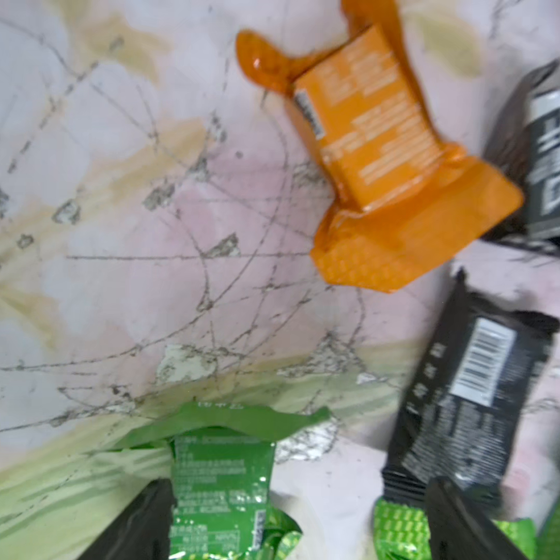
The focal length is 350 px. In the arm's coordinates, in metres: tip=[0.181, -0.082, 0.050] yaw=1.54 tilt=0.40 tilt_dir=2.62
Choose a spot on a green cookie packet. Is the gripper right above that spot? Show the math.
Green cookie packet: pixel (232, 537)
Where the gripper would land: (281, 433)
Offset right in the image ≈ -0.018 m
Offset up in the image ≈ -0.023 m
Image right, in the arm's axes = (cos(yaw), sin(yaw)) = (cos(1.54), sin(1.54)) = (0.031, 1.000)
Image up, in the arm's axes = (-sin(yaw), cos(yaw)) = (-1.000, 0.031)
Move = offset right × image right + offset up × image up = -0.018 × (0.031, 1.000) + (-0.023) × (-1.000, 0.031) = (0.022, -0.019) m
Goal = tip + move = (0.181, -0.082) + (0.022, -0.019) = (0.203, -0.101) m
Length of the move = √(0.022² + (-0.019)²) = 0.029 m
Lined up (within 0.02 m)? 0.029 ≥ 0.02, so no
